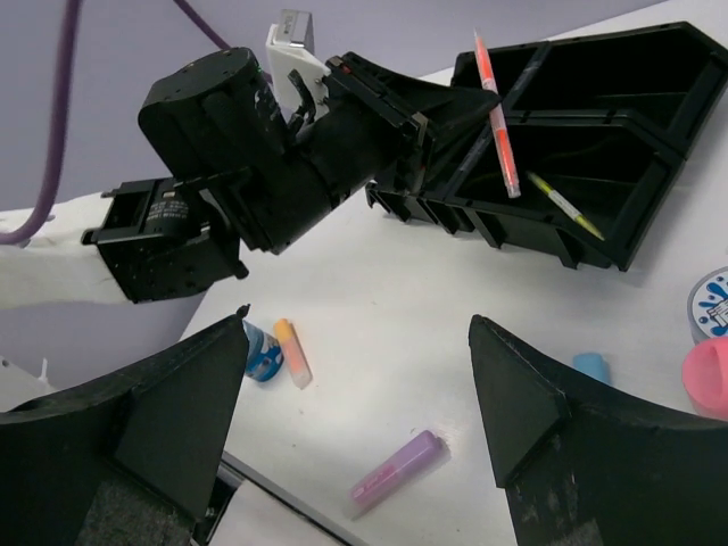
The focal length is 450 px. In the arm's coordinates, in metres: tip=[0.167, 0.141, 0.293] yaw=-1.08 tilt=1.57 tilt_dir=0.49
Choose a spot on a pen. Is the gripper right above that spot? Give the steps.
Pen: at (504, 148)
Spot straight below the gripper: (596, 497)
Error right in the picture ≈ 0.041 m, after correcting for the viewing angle (in raw pixels, the point is left of the landing spot)
Error up in the picture ≈ 0.198 m
Picture right, in the arm's axes = (cos(yaw), sin(yaw)) = (cos(-1.08), sin(-1.08)) = (0.471, -0.882)
Picture up, in the arm's axes = (-sin(yaw), cos(yaw)) = (0.882, 0.471)
Move = error right * picture right + error up * picture up = 0.041 * (0.471, -0.882) + 0.198 * (0.882, 0.471) = (0.194, 0.057) m
Goal = tip + move = (0.167, 0.141) + (0.194, 0.057) = (0.361, 0.198) m
Distance to move = sqrt(0.194^2 + 0.057^2) = 0.202 m
Lined up (within 0.02 m)? 0.202 >= 0.02, so no
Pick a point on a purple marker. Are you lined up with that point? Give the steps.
Purple marker: at (425, 446)
Spot straight below the gripper: (596, 497)
Error right in the picture ≈ -0.127 m
Error up in the picture ≈ 0.055 m
Picture right, in the arm's axes = (cos(yaw), sin(yaw)) = (cos(-1.08), sin(-1.08)) = (0.471, -0.882)
Picture up, in the arm's axes = (-sin(yaw), cos(yaw)) = (0.882, 0.471)
Move = error right * picture right + error up * picture up = -0.127 * (0.471, -0.882) + 0.055 * (0.882, 0.471) = (-0.011, 0.138) m
Goal = tip + move = (0.167, 0.141) + (-0.011, 0.138) = (0.156, 0.279) m
Distance to move = sqrt((-0.011)^2 + 0.138^2) = 0.138 m
Lined up (within 0.02 m)? 0.138 >= 0.02, so no
